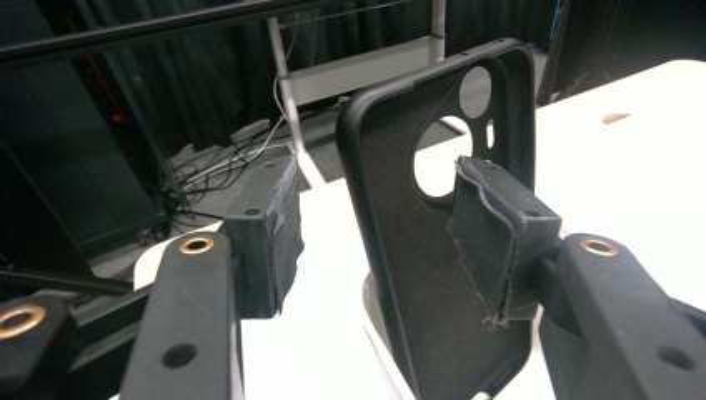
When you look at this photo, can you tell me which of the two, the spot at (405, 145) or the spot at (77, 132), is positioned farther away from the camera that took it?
The spot at (77, 132)
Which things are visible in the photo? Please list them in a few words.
Gripper fingers, phone case, white table, cables, dark curtain
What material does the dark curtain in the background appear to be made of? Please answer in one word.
Fabric
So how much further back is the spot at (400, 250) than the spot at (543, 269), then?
4.5cm
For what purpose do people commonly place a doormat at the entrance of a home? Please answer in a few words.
To wipe dirt off shoes
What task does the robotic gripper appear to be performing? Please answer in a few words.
Grasping a phone case
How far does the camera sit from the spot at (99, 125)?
106.7cm
